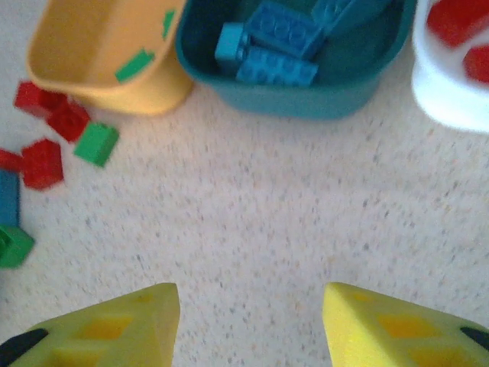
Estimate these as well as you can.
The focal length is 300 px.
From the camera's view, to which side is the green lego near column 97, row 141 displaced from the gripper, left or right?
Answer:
left
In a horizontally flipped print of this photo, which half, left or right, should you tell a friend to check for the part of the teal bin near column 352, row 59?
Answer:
left
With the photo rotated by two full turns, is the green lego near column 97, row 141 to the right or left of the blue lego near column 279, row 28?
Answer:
left
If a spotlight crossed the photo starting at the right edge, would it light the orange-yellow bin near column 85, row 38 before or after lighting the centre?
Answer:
after
